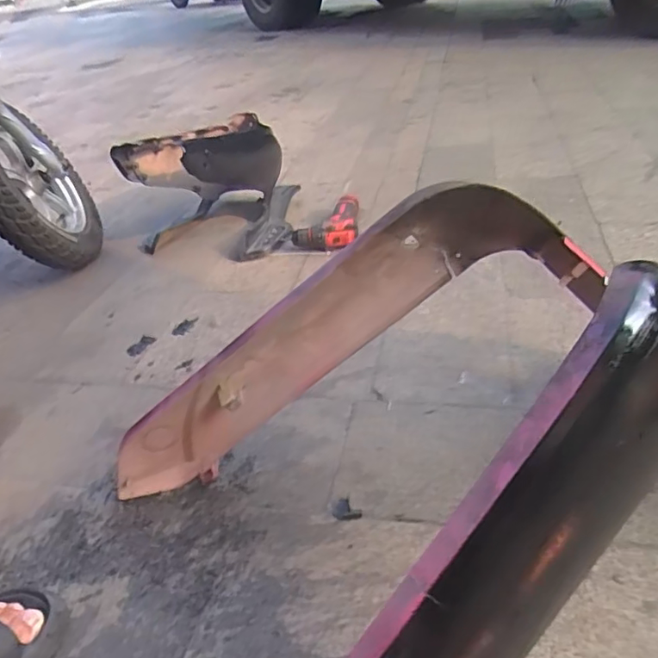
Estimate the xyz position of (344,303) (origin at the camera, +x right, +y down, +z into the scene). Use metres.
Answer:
(0.018, -0.029, 0.638)

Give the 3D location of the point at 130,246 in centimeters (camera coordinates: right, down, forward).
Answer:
(-44.4, -18.4, 126.4)

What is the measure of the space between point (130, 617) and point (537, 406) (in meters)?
0.463

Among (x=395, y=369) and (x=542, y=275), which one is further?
(x=542, y=275)

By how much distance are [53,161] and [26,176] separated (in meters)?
0.075

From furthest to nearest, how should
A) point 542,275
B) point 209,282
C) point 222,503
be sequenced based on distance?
point 209,282 → point 542,275 → point 222,503

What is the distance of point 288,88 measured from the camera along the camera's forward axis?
2.508 meters

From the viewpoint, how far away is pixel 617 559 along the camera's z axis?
0.557 meters

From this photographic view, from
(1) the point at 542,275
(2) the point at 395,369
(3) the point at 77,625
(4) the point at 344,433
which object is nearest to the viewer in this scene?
(3) the point at 77,625

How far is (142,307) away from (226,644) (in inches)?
26.96

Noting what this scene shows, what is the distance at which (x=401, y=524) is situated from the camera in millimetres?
621

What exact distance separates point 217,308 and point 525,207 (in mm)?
629

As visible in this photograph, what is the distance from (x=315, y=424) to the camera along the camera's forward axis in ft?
2.530

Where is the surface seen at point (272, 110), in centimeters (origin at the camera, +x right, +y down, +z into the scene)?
(-21.7, -83.9, 217.1)

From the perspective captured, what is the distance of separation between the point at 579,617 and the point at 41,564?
560 mm

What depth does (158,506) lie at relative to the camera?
2.223 ft

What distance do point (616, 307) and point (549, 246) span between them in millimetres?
278

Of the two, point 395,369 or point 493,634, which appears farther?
point 395,369

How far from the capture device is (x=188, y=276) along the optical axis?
45.22 inches

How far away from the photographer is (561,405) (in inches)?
13.38

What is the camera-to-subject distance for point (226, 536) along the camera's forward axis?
63.3 cm

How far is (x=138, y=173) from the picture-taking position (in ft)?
3.630

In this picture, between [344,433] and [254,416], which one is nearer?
[254,416]
